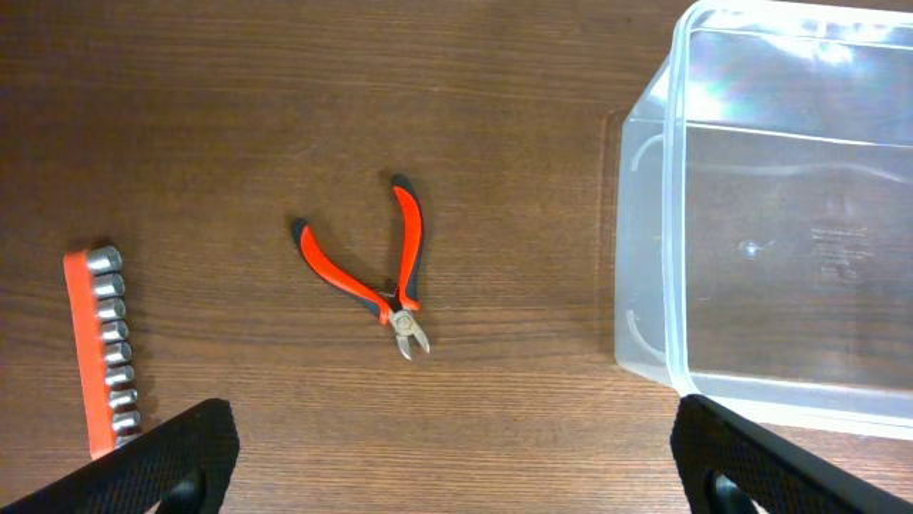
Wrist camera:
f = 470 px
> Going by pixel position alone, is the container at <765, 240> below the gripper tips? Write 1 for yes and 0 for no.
0
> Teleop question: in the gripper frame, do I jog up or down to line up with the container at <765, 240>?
down
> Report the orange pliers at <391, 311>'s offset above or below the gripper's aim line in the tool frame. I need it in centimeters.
7.6 cm down
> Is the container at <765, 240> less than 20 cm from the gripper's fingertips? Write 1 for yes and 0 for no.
0
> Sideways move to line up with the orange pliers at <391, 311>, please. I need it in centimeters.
3.9 cm to the left
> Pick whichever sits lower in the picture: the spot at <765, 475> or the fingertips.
the spot at <765, 475>
